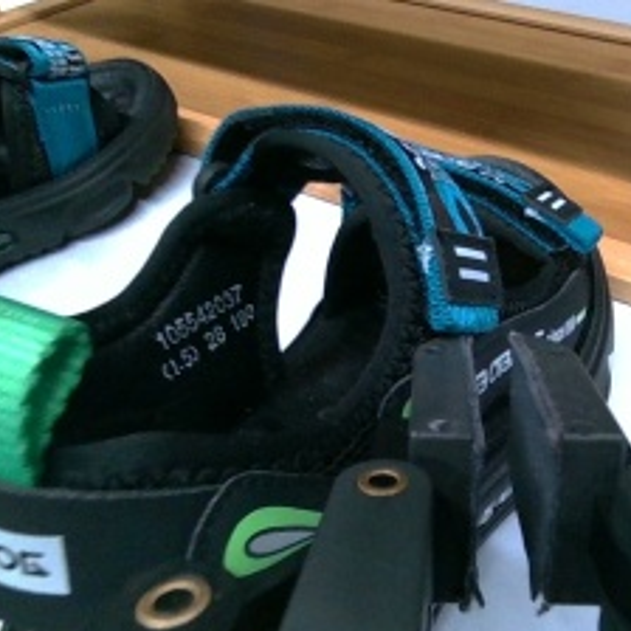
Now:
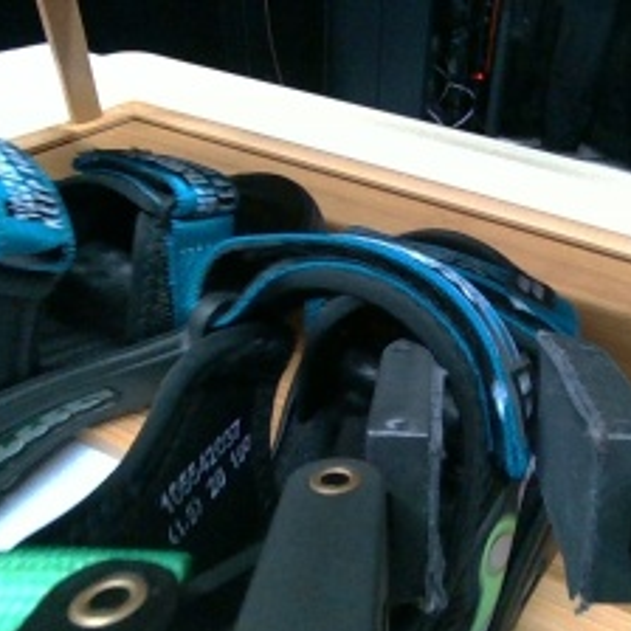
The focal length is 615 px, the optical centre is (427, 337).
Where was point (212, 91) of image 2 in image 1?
out of view
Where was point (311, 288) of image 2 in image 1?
moved
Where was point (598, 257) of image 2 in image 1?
[571, 37]
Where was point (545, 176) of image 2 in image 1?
out of view
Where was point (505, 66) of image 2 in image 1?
out of view
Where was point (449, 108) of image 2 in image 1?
out of view
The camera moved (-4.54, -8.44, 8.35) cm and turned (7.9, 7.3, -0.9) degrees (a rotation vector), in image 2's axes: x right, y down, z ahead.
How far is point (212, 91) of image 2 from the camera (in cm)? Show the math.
Match in image 1: out of view, so can't triangulate
Estimated depth ≈ 49.5 cm
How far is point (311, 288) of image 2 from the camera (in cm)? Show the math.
Match in image 1: it moved, so can't triangulate
Estimated depth ≈ 12.0 cm
